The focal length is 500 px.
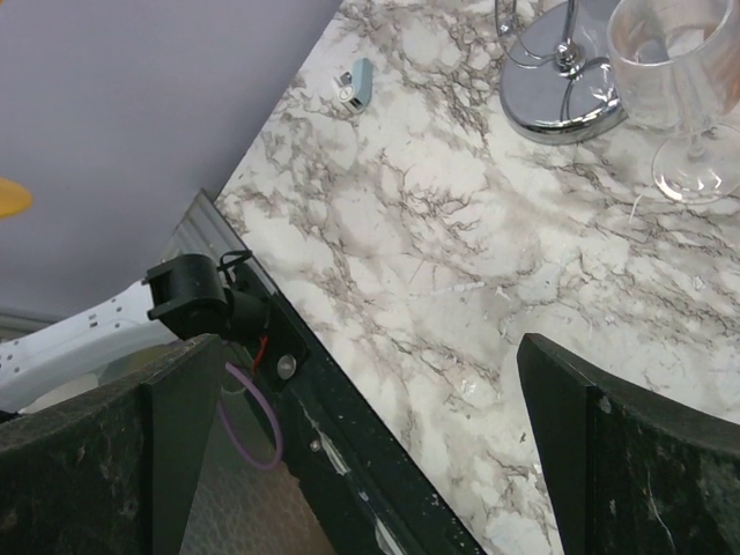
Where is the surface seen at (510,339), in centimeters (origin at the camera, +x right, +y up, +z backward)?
(12.6, -5.5, -44.6)

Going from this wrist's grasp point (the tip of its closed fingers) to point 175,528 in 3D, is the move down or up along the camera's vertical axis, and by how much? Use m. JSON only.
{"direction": "down", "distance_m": 0.038}

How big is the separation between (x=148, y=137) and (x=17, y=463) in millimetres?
752

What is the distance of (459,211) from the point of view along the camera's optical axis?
0.514m

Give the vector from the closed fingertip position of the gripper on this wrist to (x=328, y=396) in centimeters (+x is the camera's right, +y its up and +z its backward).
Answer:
(-4.6, -11.1, -40.9)

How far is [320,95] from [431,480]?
51.9 centimetres

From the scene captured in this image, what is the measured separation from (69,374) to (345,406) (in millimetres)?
295

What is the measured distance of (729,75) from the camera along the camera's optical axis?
256mm

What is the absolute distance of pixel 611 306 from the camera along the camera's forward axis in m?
0.400

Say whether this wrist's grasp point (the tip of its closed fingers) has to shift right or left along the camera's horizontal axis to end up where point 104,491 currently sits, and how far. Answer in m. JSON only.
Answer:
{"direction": "left", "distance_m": 0.047}

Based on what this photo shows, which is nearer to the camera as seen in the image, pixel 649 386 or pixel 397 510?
pixel 649 386

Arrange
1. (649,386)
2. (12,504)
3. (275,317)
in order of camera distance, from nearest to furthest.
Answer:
(12,504)
(649,386)
(275,317)

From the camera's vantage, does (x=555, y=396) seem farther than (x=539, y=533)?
No

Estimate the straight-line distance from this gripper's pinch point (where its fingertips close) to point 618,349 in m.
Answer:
0.312

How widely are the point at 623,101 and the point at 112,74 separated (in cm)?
63.1

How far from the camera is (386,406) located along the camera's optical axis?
508 millimetres

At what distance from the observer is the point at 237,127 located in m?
0.802

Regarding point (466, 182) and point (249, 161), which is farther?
point (249, 161)

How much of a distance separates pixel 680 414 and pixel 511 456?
365 millimetres

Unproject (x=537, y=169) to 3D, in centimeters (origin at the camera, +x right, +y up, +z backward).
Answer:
(15.9, 10.3, -47.1)

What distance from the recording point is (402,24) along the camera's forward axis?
25.07 inches

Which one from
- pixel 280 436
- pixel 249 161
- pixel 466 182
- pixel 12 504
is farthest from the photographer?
pixel 249 161

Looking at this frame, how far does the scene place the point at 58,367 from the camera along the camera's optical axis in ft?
1.748

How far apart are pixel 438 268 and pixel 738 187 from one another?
261 mm

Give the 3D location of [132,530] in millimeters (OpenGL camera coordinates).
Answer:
(-46, -49, -98)

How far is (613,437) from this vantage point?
85 millimetres

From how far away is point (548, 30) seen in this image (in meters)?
0.472
